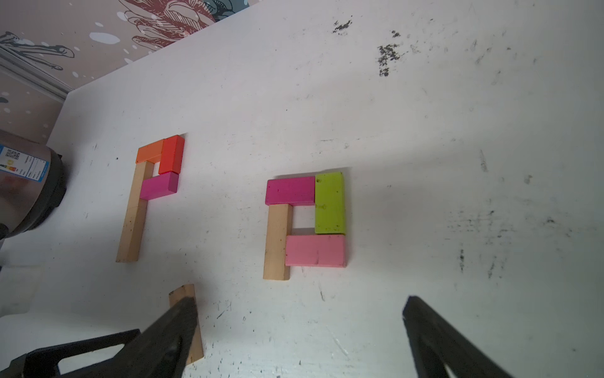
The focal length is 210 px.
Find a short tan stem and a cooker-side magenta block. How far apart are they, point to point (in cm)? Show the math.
Short tan stem: at (277, 242), depth ≈ 22.8 cm
Cooker-side magenta block: at (159, 185), depth ≈ 32.2 cm
Gap across the image ≈ 19.8 cm
Depth gap = 32.2 - 22.8 = 9.4 cm
Straight-line distance = √(gap across the image² + depth gap²) = √(19.8² + 9.4²) = 21.9 cm
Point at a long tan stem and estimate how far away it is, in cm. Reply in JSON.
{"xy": [136, 216], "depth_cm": 32.0}
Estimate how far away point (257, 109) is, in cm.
32.0
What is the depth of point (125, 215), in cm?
35.1
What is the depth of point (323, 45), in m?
0.313
